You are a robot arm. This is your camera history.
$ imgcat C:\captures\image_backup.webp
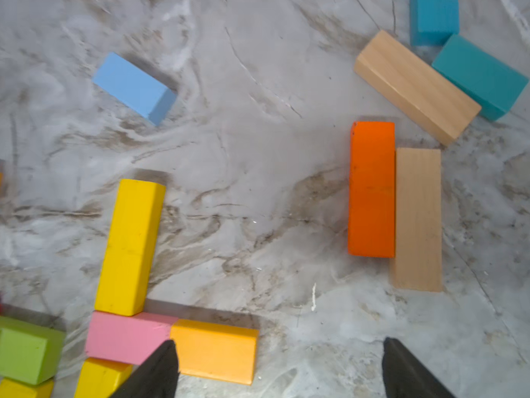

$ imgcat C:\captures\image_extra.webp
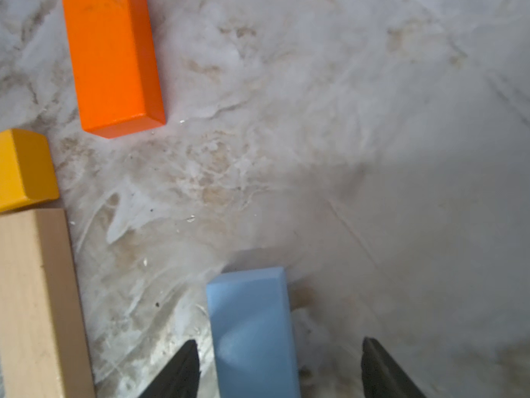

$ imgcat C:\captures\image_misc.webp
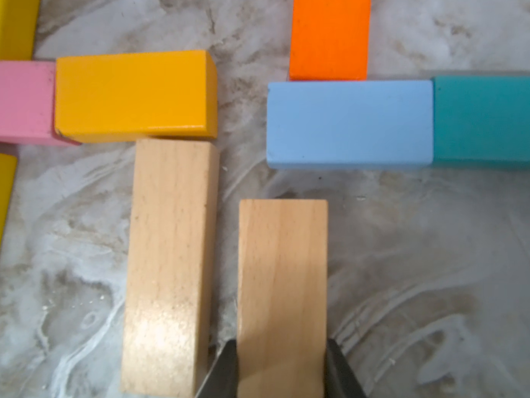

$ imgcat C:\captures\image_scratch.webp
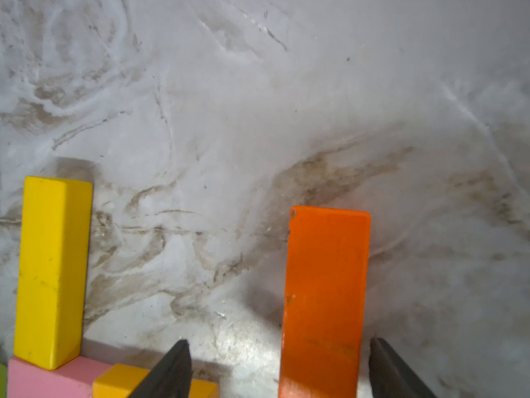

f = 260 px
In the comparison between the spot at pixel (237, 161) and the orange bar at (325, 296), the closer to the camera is the orange bar at (325, 296).
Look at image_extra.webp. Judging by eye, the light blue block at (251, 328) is 9.1 centimeters from the camera.
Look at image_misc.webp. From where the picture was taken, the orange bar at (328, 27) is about 9.6 centimeters away.
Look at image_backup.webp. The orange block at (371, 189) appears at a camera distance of 17.4 centimeters.
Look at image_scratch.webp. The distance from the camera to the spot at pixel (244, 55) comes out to 11.7 centimeters.
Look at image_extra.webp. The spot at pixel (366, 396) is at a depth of 8.6 centimeters.
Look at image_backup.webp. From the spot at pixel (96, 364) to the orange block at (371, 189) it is 22.1 centimeters.
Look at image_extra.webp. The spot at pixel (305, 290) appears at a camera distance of 10.3 centimeters.
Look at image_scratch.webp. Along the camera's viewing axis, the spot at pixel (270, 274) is 11.3 centimeters out.
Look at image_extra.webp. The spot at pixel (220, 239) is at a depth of 11.1 centimeters.
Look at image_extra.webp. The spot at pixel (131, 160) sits 12.0 centimeters from the camera.
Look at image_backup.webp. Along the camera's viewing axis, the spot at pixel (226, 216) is 20.1 centimeters out.
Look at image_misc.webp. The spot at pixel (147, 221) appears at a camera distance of 10.0 centimeters.
